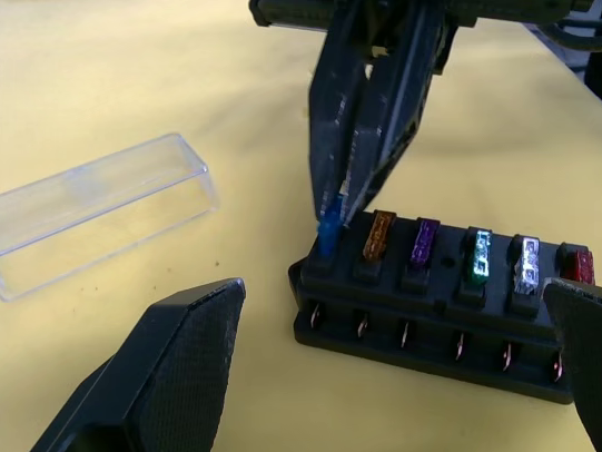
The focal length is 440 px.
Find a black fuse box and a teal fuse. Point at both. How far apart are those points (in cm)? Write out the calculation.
Black fuse box: at (430, 322), depth ~ 13.9 cm
Teal fuse: at (479, 264), depth ~ 13.8 cm
Offset in the image plane ~ 2.4 cm
Depth offset = 13.9 - 13.8 = 0.1 cm
Distance = sqrt(offset in the image plane**2 + depth offset**2) = sqrt(2.4**2 + 0.1**2) = 2.4 cm
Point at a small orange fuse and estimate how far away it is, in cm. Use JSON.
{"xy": [375, 246], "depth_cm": 14.3}
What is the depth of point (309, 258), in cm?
14.4
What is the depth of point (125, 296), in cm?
16.5
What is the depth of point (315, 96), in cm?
13.2
